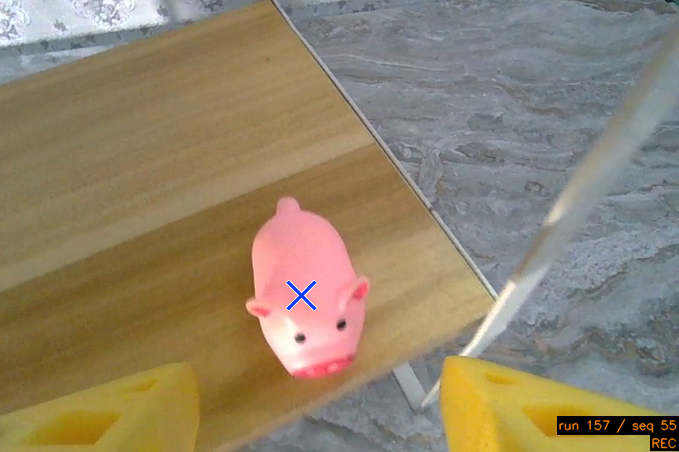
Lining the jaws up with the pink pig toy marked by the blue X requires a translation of 0.4 centimetres to the left and 0.2 centimetres up.
